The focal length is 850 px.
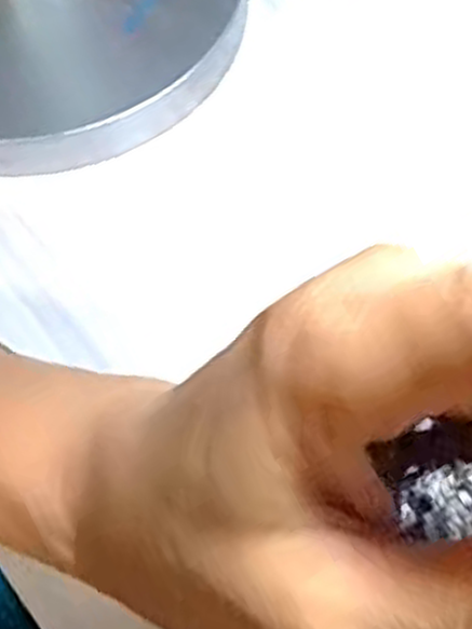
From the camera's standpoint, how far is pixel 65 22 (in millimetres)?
336

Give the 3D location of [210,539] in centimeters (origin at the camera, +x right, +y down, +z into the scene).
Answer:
(-0.4, 3.4, 13.3)

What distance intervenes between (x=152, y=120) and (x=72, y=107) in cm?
3.0

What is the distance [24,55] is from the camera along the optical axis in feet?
1.08

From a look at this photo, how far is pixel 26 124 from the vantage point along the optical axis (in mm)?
314

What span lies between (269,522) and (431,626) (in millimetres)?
27

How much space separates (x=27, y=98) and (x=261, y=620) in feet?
0.79

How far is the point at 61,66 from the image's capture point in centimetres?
32.6

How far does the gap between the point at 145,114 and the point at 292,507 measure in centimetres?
22.4

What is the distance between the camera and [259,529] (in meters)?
0.13

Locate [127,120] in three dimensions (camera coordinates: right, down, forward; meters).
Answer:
(-0.040, -0.073, 0.321)

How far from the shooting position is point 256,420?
0.12 meters

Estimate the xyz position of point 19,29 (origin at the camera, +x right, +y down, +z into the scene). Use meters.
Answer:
(-0.084, -0.112, 0.338)

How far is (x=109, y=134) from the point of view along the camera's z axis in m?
0.32

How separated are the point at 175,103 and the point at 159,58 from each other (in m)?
0.02

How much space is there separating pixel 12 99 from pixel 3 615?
0.32 meters

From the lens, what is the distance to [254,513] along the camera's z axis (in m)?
0.13

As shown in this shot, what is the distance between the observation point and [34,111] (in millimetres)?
316
